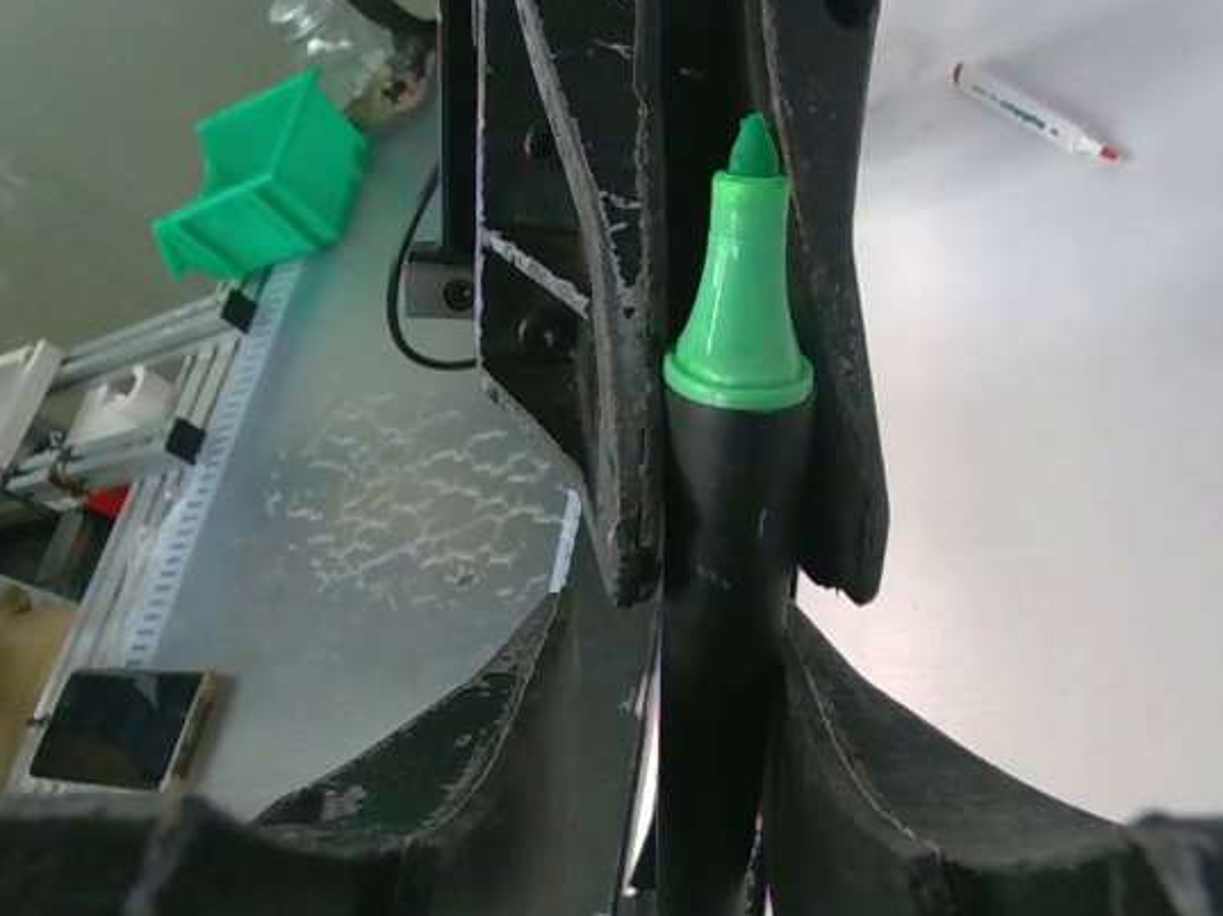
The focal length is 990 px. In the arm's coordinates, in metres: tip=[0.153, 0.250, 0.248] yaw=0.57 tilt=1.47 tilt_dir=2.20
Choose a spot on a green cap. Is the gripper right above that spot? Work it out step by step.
Green cap: pixel (734, 363)
Where the gripper would land: (1029, 883)
Error right in the picture: about 0.035 m (as if seen from straight overhead; perspective puts the point's pixel left of the landing spot)
Error up in the picture: about -0.001 m
Picture right, in the arm's axes = (cos(yaw), sin(yaw)) = (cos(0.57), sin(0.57)) = (0.842, 0.540)
Picture up, in the arm's axes = (-sin(yaw), cos(yaw)) = (-0.540, 0.842)
Move = error right * picture right + error up * picture up = 0.035 * (0.842, 0.540) + (-0.001) * (-0.540, 0.842) = (0.030, 0.018) m
New position = tip + move = (0.153, 0.250) + (0.030, 0.018) = (0.183, 0.268) m
Distance to move = sqrt(0.030^2 + 0.018^2) = 0.035 m
Lined up (within 0.02 m)? 0.035 >= 0.02, so no
